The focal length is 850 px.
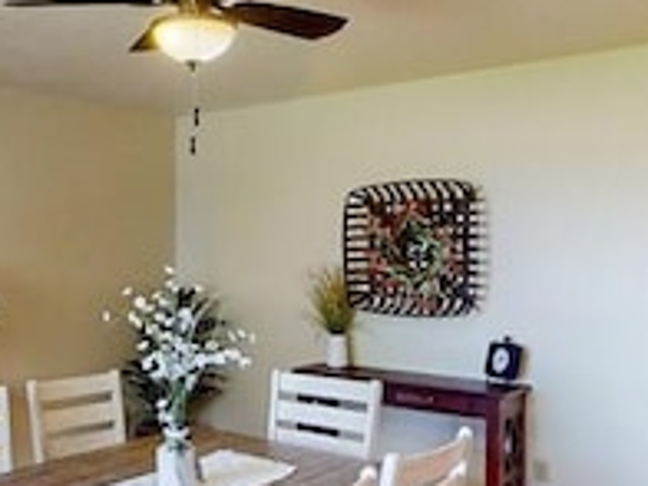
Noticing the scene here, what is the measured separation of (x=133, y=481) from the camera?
244 centimetres

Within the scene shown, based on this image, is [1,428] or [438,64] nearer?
[1,428]

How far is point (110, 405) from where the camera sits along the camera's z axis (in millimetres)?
3063

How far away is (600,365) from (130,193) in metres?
2.66

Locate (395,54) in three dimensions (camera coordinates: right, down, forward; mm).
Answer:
(266, -850, 4098)

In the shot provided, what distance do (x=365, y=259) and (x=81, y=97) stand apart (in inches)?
71.4

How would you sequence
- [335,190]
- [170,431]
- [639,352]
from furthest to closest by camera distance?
[335,190] → [639,352] → [170,431]

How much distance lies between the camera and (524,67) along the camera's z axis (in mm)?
4454

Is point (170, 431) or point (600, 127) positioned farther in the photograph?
point (600, 127)

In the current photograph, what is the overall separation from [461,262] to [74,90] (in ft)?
7.19

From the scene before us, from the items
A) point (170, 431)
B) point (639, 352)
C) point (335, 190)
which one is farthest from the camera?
point (335, 190)

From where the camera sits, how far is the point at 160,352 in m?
2.37

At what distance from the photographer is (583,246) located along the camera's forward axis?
4.35 m

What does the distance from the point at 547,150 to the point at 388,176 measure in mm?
780

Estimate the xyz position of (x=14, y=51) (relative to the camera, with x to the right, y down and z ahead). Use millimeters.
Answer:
(-1362, -853, 3566)

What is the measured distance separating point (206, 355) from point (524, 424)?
2382mm

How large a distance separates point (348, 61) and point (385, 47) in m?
0.28

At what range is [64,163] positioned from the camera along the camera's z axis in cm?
468

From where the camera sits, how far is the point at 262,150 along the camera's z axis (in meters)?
5.24

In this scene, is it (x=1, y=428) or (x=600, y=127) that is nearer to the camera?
(x=1, y=428)

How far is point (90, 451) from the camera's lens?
2784 mm

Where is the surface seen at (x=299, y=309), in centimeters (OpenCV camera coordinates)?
(-19, 38, 509)

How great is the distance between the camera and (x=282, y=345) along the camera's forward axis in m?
5.16
